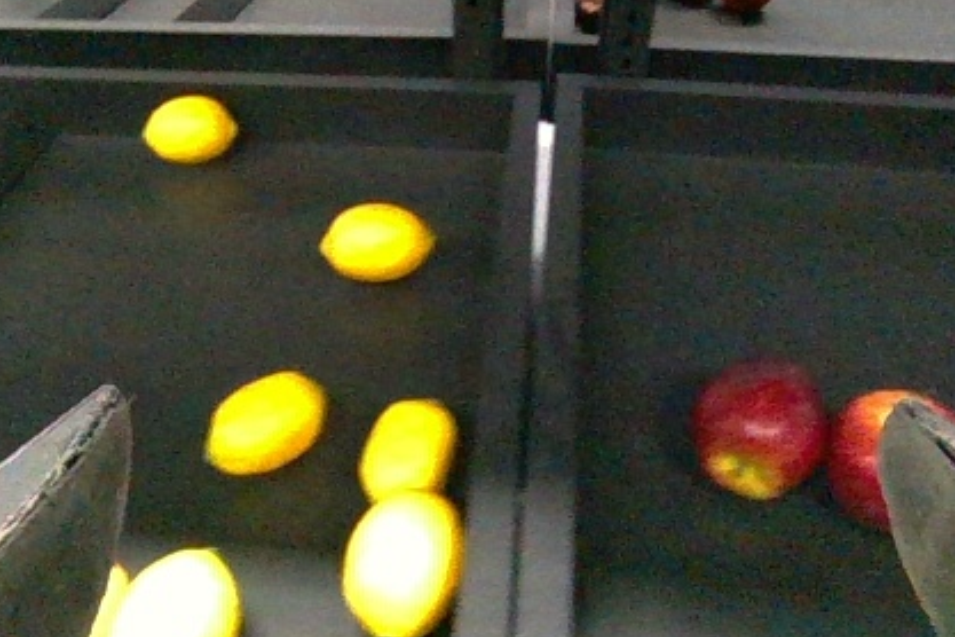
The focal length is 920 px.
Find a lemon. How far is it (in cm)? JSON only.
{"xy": [379, 244], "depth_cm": 75.2}
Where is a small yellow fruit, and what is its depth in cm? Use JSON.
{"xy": [269, 422], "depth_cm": 59.5}
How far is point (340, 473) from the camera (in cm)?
60.3
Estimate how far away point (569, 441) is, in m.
0.53
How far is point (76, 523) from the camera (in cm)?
8.5
